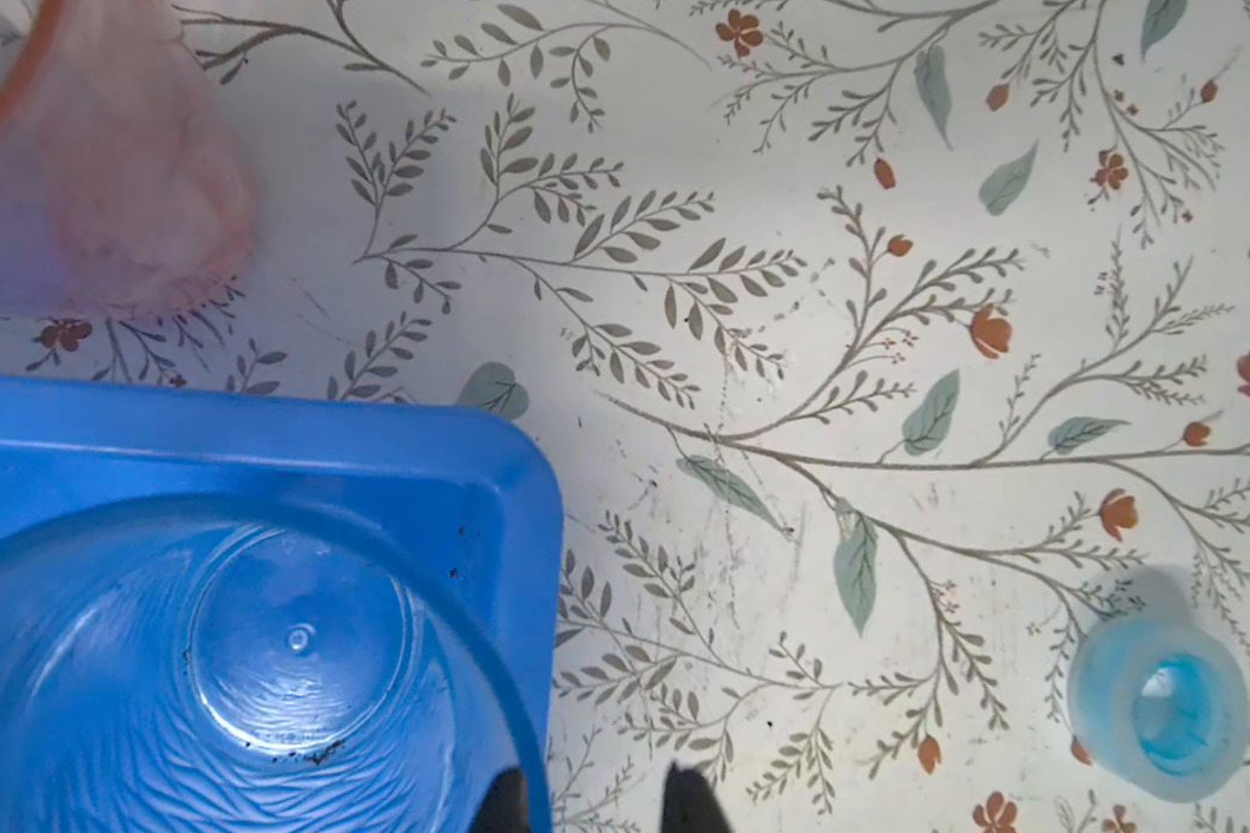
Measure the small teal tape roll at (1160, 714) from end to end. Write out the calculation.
Actual span ≈ 5.0 cm
Endpoints: (1122, 775), (1200, 629)
Apparent span = √((1200 - 1122)² + (775 - 629)²) = 166 px
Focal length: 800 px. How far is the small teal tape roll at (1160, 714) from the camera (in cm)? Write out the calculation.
Distance from the camera = focal length × actual span / apparent span = 800 × 5.0 / 166 = 24.1 cm
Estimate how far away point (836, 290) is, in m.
0.263
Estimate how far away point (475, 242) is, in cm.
24.4
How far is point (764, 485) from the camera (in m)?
0.254
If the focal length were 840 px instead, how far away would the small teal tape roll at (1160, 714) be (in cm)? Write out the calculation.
Distance from the camera = focal length × actual span / apparent span = 840 × 5.0 / 166 = 25.3 cm
